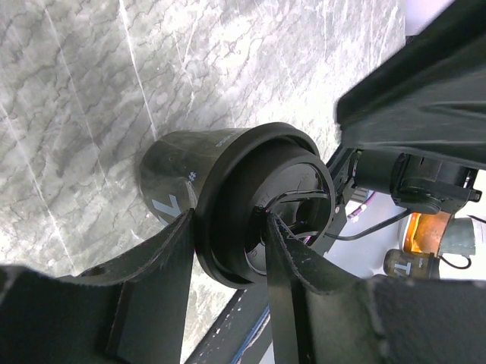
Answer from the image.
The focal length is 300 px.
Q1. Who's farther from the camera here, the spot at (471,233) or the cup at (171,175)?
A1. The spot at (471,233)

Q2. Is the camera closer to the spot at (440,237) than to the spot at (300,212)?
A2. No

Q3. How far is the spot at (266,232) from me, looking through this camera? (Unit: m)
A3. 0.124 m

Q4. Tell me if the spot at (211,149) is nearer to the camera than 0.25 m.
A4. Yes

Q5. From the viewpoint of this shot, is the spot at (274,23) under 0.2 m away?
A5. No

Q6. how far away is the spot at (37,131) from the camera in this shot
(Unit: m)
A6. 0.156 m

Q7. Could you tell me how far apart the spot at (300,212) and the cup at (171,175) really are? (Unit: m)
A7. 0.076 m

